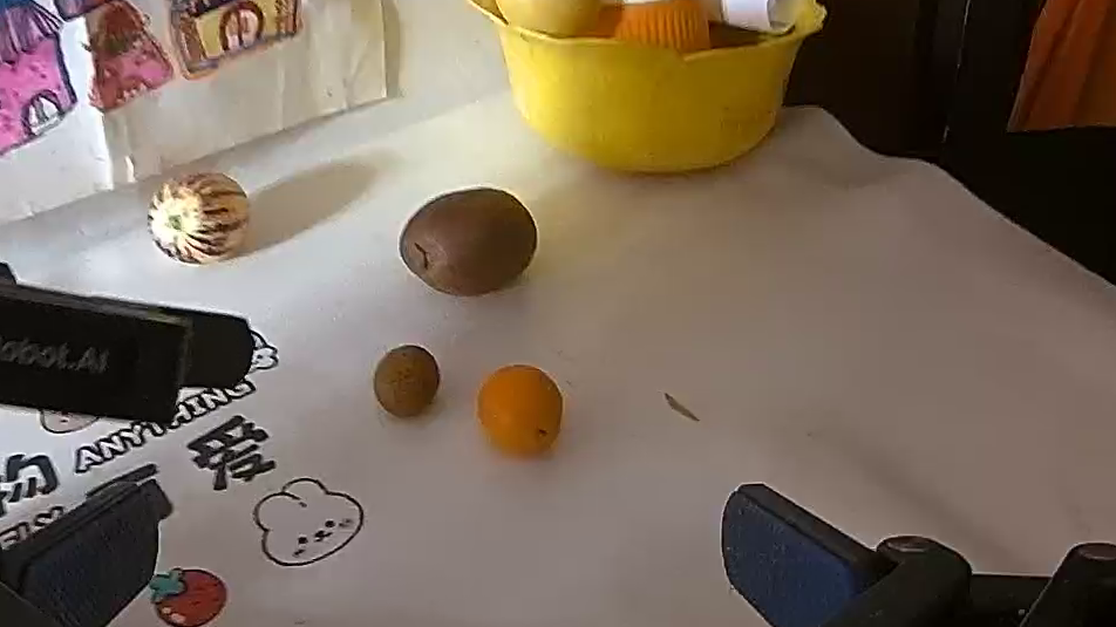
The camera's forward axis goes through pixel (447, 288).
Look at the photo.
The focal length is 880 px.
<question>What is the position of the large kiwi in m, measured from the camera along the axes x right, y up, z backward?</question>
<answer>[0.013, 0.018, -0.403]</answer>
